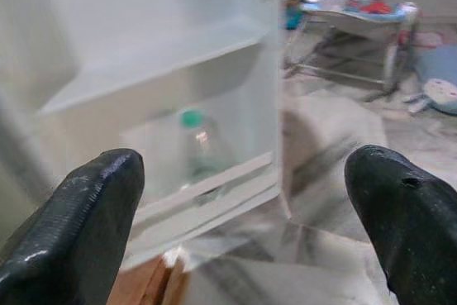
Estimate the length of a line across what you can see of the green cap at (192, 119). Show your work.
Real span: about 3.6 cm
Edges: (181, 119), (202, 119)
Span in the image = 202 - 181 = 21 px
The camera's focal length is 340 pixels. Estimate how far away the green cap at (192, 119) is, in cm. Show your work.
Depth = focal length * real span / span in the image = 340 * 3.6 / 21 = 58.3 cm
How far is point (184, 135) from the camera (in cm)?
58.3
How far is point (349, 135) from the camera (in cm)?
125.7
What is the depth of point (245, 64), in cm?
53.9
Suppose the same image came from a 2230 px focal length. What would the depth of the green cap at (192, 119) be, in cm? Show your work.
Depth = focal length * real span / span in the image = 2230 * 3.6 / 21 = 382.3 cm
